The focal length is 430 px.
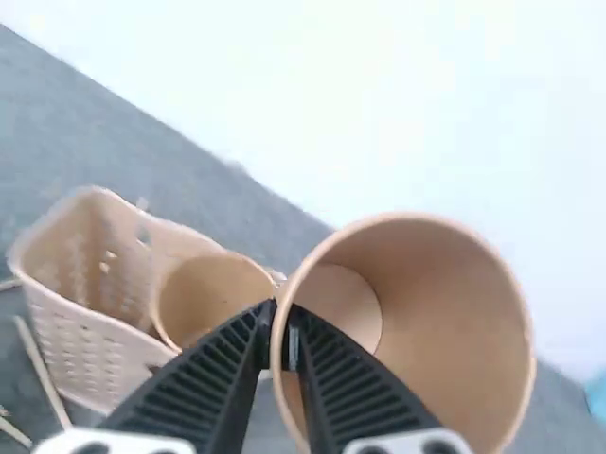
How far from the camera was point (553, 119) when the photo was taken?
1.383ft

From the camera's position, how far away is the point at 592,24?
368mm

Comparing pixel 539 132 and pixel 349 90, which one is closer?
pixel 539 132

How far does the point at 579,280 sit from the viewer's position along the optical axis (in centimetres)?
51.4

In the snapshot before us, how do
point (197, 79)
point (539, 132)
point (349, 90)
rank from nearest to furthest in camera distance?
point (539, 132) < point (349, 90) < point (197, 79)

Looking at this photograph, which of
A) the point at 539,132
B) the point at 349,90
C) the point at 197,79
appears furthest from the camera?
the point at 197,79

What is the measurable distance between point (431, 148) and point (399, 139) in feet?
0.124

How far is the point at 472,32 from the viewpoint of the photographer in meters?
0.406

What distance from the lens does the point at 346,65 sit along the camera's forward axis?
1.525ft

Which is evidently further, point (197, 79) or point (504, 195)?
point (197, 79)

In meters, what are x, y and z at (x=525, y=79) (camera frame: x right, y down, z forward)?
(0.204, -0.142, 0.411)

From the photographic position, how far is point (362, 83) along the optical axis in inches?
18.48

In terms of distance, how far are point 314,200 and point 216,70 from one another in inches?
8.10

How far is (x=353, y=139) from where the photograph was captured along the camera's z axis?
1.679 feet

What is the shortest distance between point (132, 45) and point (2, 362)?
39.9 cm

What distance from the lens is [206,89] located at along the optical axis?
0.545 metres

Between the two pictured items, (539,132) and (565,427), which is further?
(565,427)

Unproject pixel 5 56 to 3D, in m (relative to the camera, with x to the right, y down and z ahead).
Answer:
(-0.396, -0.221, 0.546)

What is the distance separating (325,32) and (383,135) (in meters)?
0.128

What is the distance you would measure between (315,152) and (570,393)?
44.6 centimetres

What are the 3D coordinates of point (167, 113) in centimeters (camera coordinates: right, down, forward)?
(-20.1, -15.7, 59.2)

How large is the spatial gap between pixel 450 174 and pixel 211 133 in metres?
0.318

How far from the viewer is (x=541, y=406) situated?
20.09 inches
